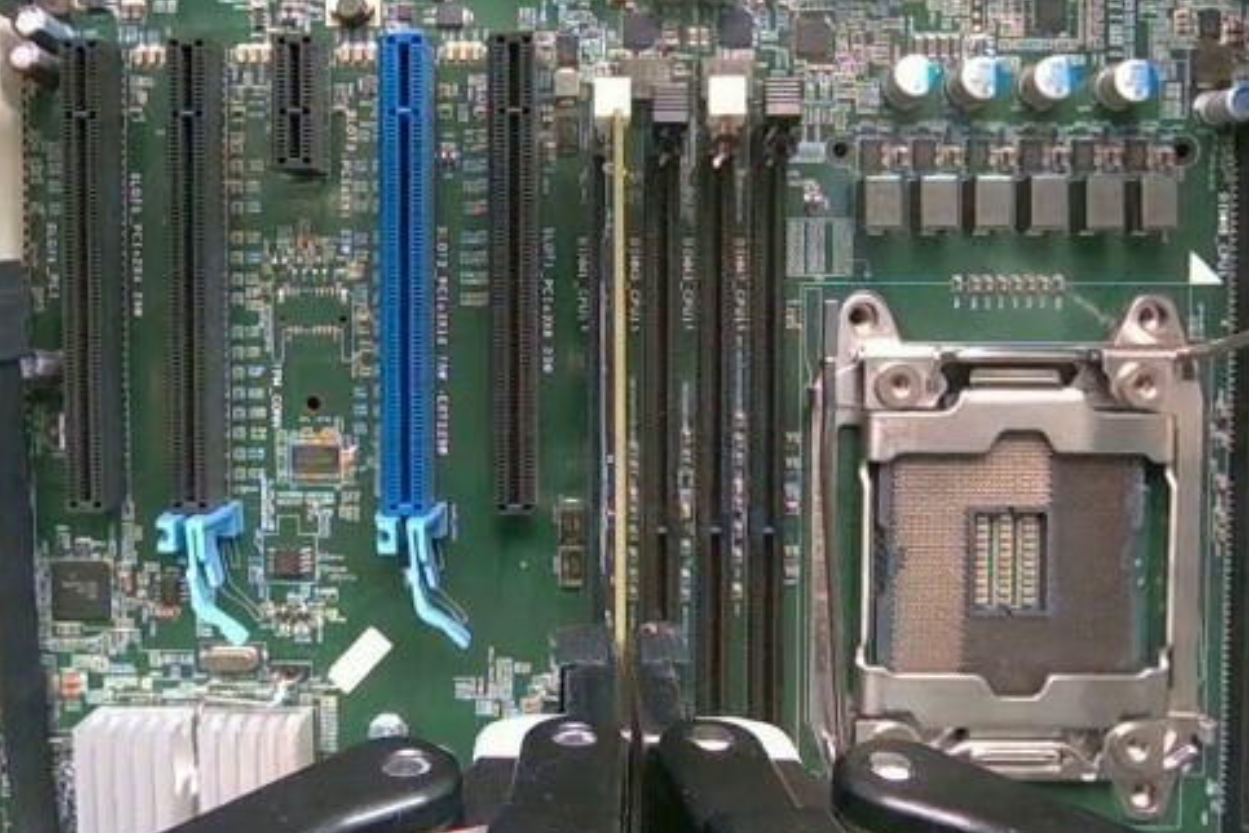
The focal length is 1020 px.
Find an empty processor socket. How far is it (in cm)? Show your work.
Position in the image: (1009, 554)
Endpoints: (860, 560), (1203, 550)
Size in the image = √((1203 − 860)² + (560 − 550)²) = 343 px
True size ≈ 6.7 cm
Distance from the camera = focal length × true size / size in the image = 1020 × 6.7 / 343 = 19.9 cm
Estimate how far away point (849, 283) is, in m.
0.20
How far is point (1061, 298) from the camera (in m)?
0.20
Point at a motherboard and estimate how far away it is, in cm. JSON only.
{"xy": [324, 544], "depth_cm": 20.1}
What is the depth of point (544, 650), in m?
0.20
